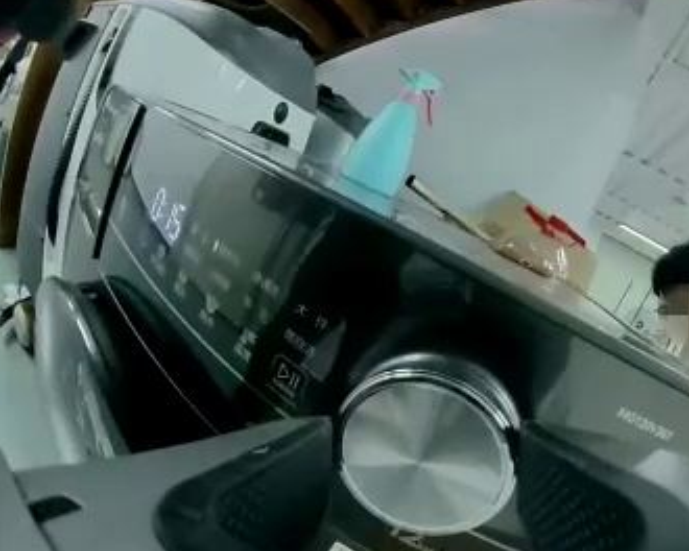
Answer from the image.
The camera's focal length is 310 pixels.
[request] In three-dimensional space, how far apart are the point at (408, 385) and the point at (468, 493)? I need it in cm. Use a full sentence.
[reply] The point at (408, 385) and the point at (468, 493) sit about 4 cm from each other.
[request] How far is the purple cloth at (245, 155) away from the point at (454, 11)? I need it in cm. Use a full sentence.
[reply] I don't see the purple cloth anywhere in the frame.
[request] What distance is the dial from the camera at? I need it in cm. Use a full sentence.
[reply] Along the camera's viewing axis, the dial is 9 cm out.
